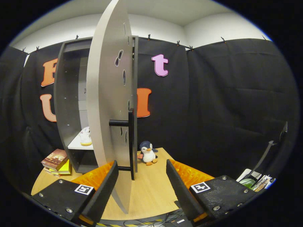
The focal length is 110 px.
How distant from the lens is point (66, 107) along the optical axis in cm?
43.4

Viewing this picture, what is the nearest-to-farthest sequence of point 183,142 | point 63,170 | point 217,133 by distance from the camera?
point 63,170 → point 217,133 → point 183,142

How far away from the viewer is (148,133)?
1.019m

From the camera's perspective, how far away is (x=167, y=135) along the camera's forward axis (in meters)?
1.079

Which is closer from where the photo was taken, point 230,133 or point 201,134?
point 230,133

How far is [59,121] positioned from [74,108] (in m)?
0.211

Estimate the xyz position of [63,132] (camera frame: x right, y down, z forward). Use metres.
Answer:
(-0.397, 0.097, 0.370)

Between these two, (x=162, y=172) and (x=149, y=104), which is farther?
(x=149, y=104)

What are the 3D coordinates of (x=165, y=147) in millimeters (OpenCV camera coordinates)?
(147, 414, 1104)

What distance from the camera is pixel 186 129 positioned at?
1.167 m

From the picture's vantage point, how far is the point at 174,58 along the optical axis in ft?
3.125

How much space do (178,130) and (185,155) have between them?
1.373ft

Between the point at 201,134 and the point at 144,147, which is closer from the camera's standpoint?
the point at 144,147

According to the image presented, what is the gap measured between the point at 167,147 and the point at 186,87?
0.734 metres

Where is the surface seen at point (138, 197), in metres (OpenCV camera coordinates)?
(-0.054, 0.508, 0.412)

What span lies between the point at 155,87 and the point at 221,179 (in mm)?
949

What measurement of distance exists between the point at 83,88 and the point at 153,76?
1.947ft

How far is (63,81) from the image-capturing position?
1.222 ft

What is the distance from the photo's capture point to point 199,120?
3.449ft

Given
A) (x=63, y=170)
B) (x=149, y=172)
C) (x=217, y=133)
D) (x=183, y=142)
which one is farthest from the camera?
(x=183, y=142)

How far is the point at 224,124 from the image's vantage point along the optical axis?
811 millimetres

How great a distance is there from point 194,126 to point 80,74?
1.161m

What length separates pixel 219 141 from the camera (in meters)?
0.843
